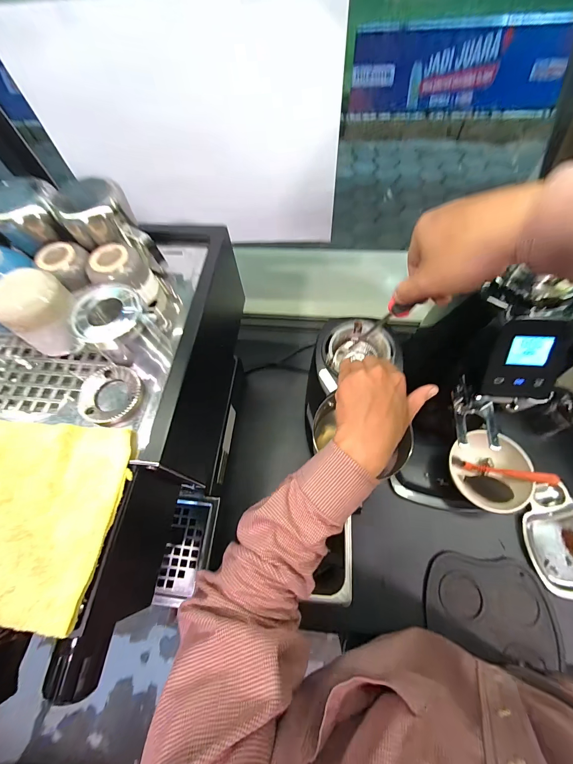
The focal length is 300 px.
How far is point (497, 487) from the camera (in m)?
0.551
